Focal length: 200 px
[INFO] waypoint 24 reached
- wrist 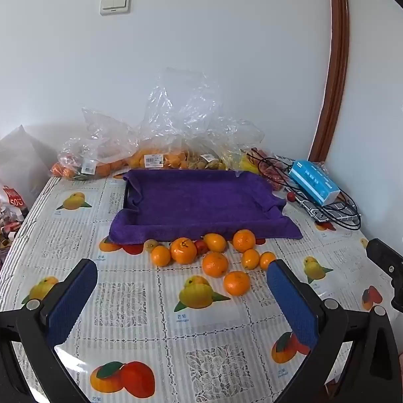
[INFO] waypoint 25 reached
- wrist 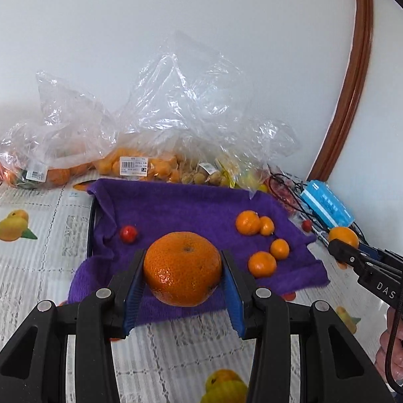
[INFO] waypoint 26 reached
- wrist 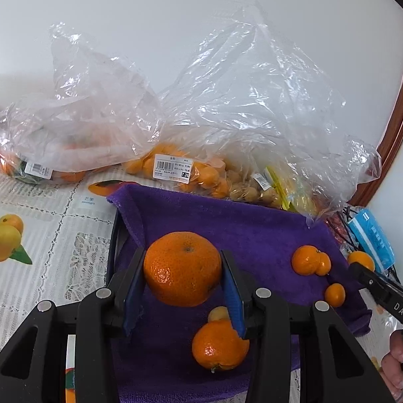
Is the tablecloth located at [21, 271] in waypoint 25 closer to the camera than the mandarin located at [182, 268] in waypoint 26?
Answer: no
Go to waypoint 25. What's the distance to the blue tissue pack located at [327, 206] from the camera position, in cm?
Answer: 41 centimetres
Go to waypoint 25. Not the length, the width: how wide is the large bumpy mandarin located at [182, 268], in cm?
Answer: 4 centimetres
